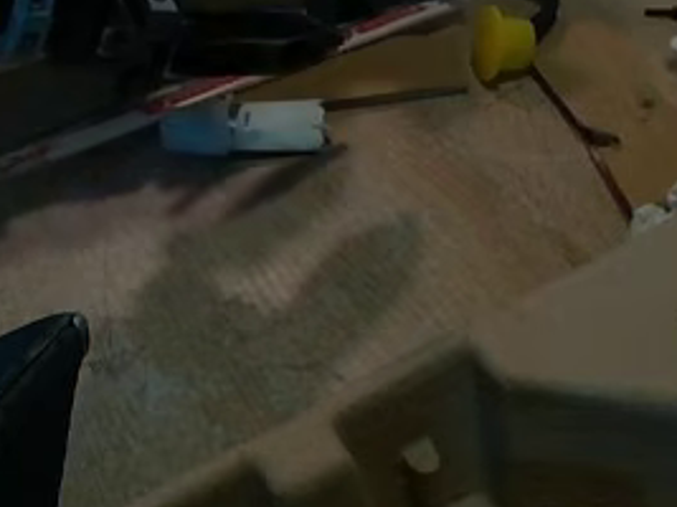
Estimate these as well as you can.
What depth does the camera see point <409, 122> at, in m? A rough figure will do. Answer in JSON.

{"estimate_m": 0.40}

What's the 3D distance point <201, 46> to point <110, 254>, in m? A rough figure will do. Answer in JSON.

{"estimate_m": 0.08}

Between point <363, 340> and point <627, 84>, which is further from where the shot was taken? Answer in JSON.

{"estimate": "point <627, 84>"}

